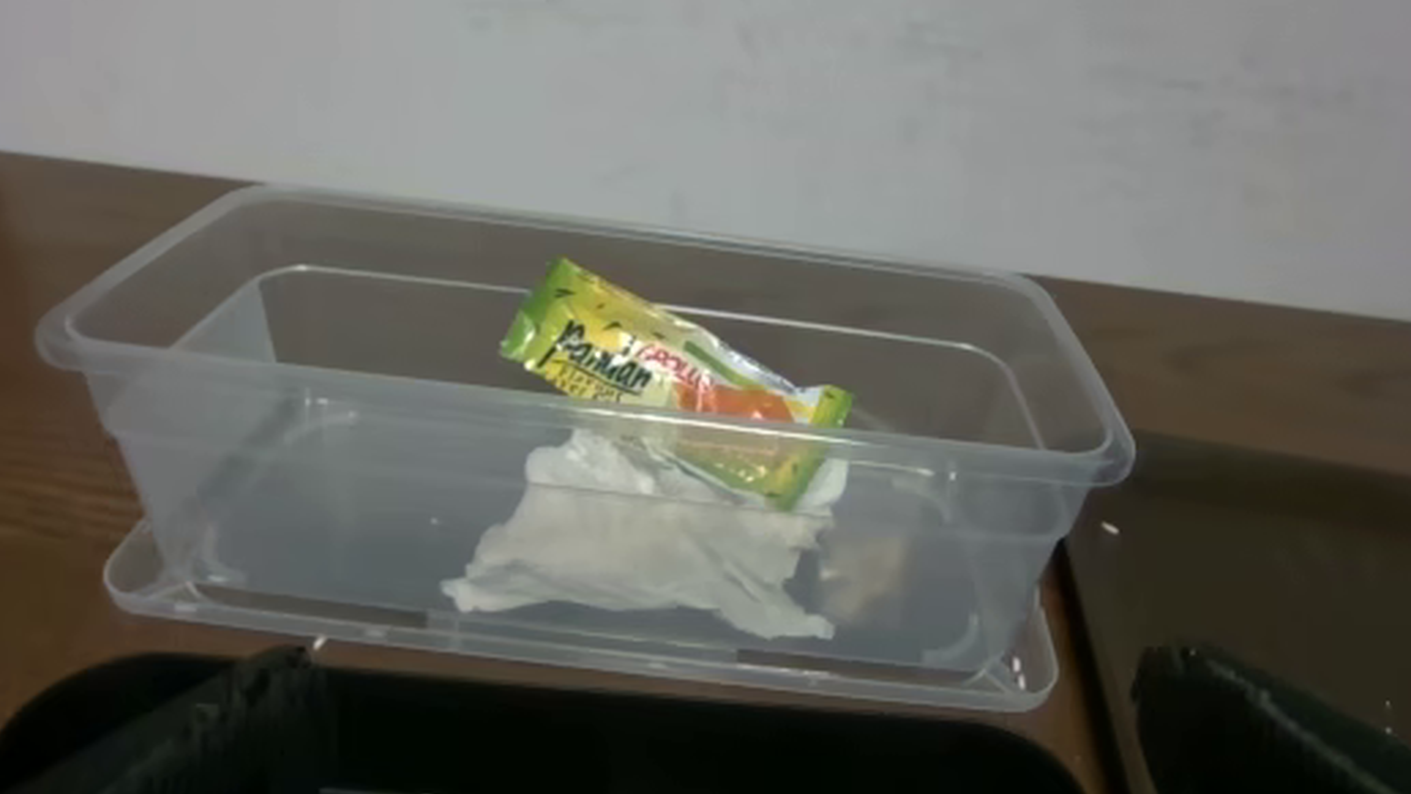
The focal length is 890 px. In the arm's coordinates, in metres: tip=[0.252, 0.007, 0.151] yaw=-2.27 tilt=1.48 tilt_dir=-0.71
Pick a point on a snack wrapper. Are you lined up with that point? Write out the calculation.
Snack wrapper: pixel (615, 350)
Where the gripper would land if it went straight down: below the picture
Offset right in the picture ≈ -0.032 m
Offset up in the picture ≈ 0.238 m
Picture right, in the arm's axes = (cos(yaw), sin(yaw)) = (cos(-2.27), sin(-2.27)) = (-0.644, -0.765)
Picture up, in the arm's axes = (-sin(yaw), cos(yaw)) = (0.765, -0.644)
Move = offset right * picture right + offset up * picture up = -0.032 * (-0.644, -0.765) + 0.238 * (0.765, -0.644) = (0.203, -0.129) m
Goal = tip + move = (0.252, 0.007) + (0.203, -0.129) = (0.455, -0.122) m
Distance to move = sqrt(0.203^2 + (-0.129)^2) = 0.241 m
Lined up (within 0.02 m)? 0.241 >= 0.02, so no
